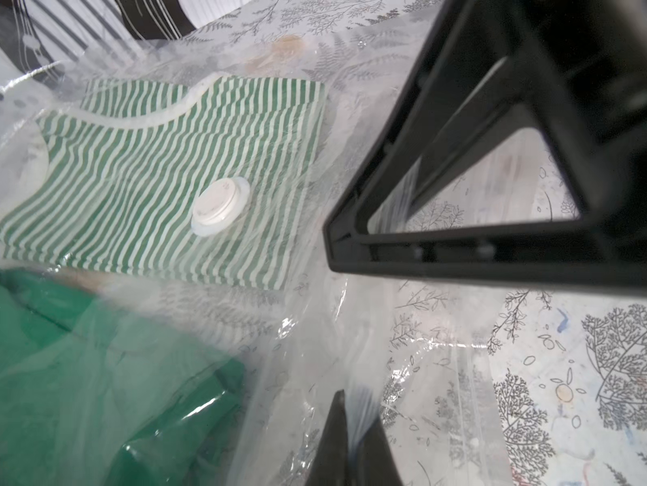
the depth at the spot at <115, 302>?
Close to 21.5 centimetres.
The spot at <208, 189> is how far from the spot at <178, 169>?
Around 4.3 centimetres.
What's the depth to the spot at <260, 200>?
The depth is 22.3 centimetres.
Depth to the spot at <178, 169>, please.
Around 24.9 centimetres.
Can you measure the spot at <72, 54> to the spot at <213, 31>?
Roughly 16.6 centimetres in a straight line.
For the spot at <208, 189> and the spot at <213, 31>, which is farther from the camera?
Looks like the spot at <213, 31>.
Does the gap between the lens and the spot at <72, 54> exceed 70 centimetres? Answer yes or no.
No.
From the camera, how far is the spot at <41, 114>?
The camera is 32.4 centimetres from the spot at <41, 114>.
